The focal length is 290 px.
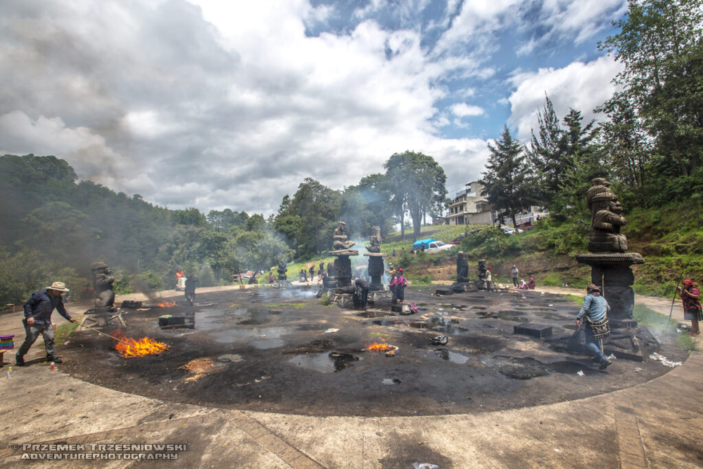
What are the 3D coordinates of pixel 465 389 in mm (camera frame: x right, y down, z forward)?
(1895, 2588, 4918)

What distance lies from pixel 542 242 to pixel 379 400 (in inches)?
996

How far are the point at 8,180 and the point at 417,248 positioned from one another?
33796 mm

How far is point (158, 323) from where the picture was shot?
34.9 ft

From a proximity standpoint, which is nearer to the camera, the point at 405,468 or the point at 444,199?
the point at 405,468

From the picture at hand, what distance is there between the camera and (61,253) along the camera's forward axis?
1961 cm

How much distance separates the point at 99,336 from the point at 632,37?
32.9m

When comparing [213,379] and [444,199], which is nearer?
[213,379]

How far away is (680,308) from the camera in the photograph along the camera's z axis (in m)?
11.4

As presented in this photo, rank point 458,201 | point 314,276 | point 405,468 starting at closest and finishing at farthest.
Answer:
1. point 405,468
2. point 314,276
3. point 458,201

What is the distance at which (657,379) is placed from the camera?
519cm

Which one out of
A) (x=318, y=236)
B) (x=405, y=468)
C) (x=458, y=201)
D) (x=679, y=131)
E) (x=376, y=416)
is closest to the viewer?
(x=405, y=468)

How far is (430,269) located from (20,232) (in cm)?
3038

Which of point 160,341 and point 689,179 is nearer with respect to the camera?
point 160,341

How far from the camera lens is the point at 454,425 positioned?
151 inches

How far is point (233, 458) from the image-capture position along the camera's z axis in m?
3.18

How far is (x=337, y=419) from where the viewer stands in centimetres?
402

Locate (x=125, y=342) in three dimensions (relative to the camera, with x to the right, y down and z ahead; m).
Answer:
(-6.01, 2.86, 7.83)

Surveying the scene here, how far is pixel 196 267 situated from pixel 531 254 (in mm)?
32665

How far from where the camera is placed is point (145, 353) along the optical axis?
7035mm

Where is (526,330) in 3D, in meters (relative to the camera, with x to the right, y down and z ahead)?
(4.98, 2.73, 8.37)

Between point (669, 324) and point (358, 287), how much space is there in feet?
34.2

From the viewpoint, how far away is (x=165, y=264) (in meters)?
32.8
